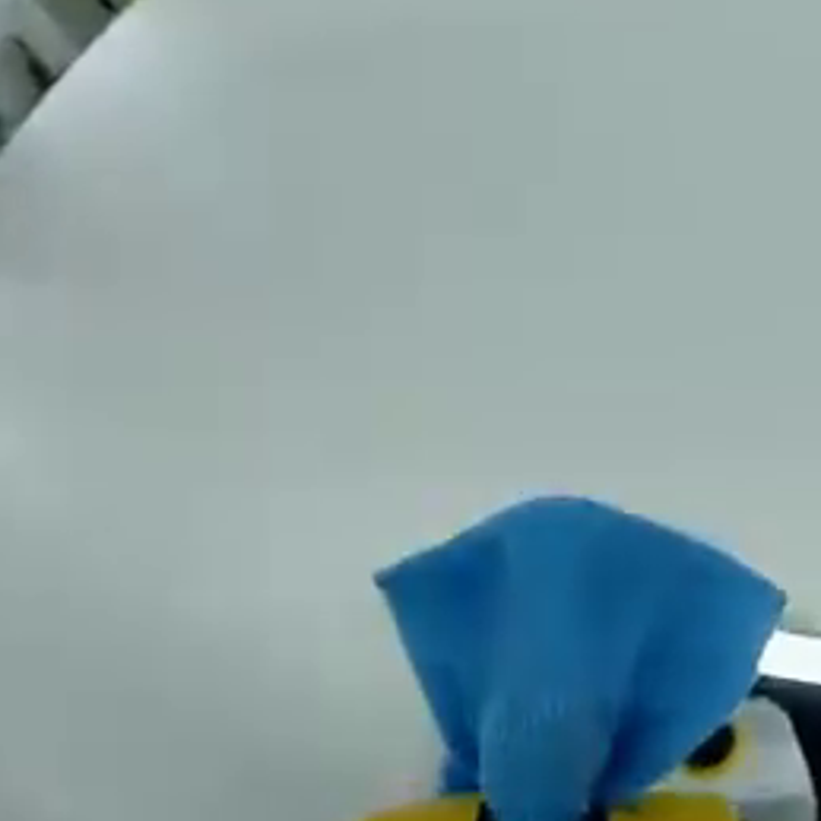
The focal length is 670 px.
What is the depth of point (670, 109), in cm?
19.7
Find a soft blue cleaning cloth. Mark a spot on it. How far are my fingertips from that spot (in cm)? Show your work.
Where the fingertips would meet: pixel (565, 776), depth ≈ 12.8 cm
Soft blue cleaning cloth: pixel (581, 638), depth ≈ 10.2 cm
Forward = object depth - fingertip depth = 10.2 - 12.8 = -2.6 cm
Right of the fingertips ≈ 0.0 cm
Down from the fingertips ≈ -3.4 cm
Total distance = √(forward² + right² + down²) = √((-2.6)² + 0.0² + (-3.4)²) = 4.3 cm
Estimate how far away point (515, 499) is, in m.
0.163
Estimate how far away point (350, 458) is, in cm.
18.2
